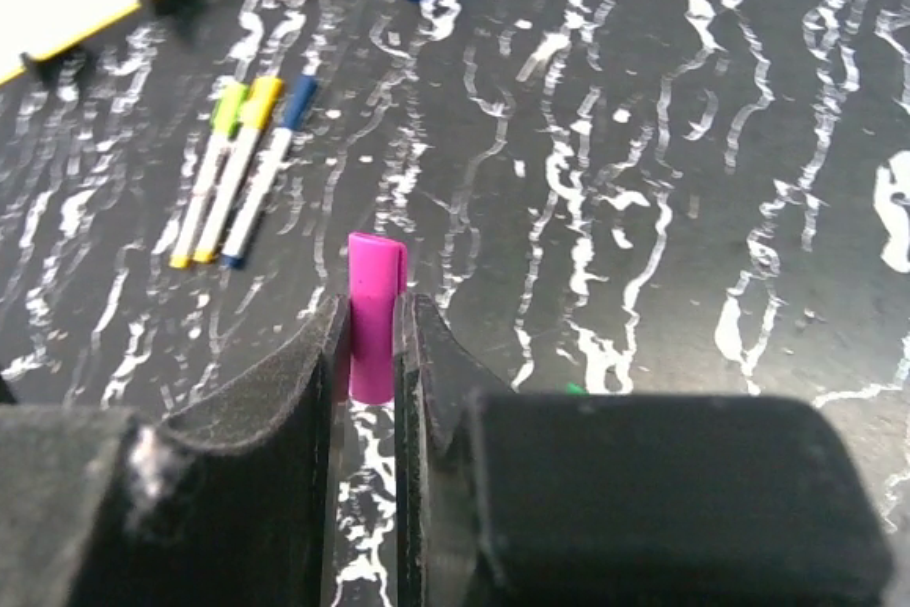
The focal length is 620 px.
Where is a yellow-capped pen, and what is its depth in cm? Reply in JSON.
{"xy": [255, 115], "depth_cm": 44.1}
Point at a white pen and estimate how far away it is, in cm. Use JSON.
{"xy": [272, 159], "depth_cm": 41.9}
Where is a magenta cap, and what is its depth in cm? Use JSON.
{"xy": [377, 260], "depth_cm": 14.0}
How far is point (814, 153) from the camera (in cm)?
27.6
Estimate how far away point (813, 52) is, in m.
0.29
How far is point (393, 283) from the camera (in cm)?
14.3
